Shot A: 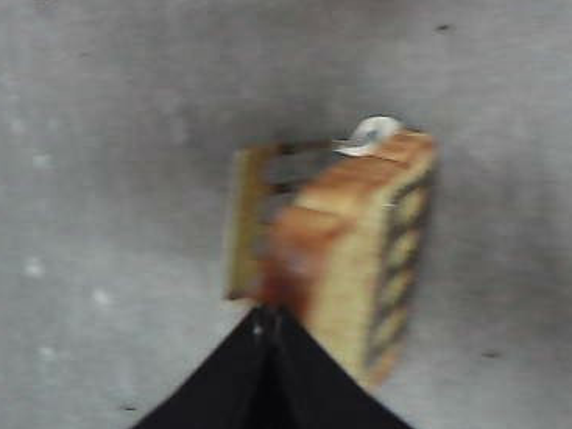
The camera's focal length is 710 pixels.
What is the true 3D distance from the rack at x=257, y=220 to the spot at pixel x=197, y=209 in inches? 3.7 inches
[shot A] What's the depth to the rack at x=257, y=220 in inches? 12.9 inches
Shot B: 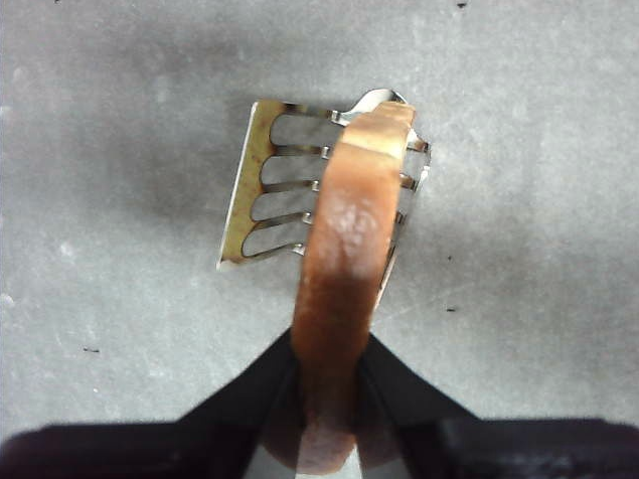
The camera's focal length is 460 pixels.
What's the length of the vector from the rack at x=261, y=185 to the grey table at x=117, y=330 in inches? 7.7 inches
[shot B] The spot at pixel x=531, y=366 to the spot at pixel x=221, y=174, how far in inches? 7.9 inches
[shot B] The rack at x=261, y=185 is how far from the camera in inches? 8.2 inches
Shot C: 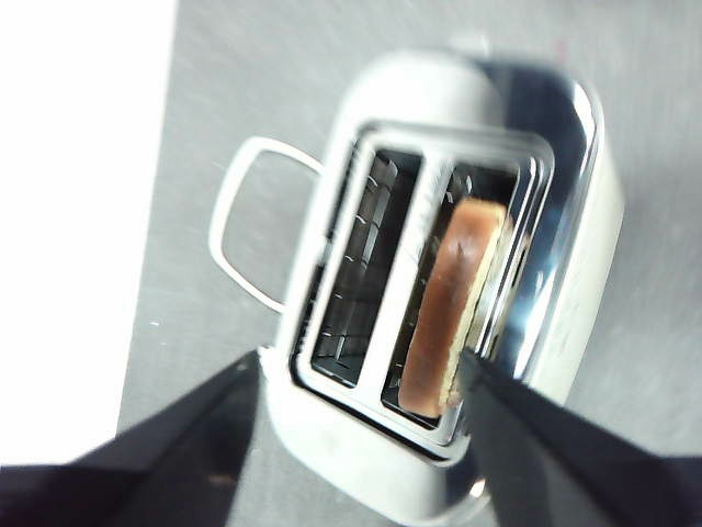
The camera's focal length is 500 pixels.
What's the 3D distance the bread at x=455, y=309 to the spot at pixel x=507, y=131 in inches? 3.9 inches
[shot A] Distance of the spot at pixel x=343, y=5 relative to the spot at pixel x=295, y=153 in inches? 3.1 inches
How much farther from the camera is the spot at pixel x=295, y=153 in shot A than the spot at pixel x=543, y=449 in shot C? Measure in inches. 11.0 inches
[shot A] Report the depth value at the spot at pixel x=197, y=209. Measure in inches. 16.3 inches
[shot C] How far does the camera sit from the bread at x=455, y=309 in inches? 9.2 inches
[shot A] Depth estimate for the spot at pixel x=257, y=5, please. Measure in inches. 14.2 inches
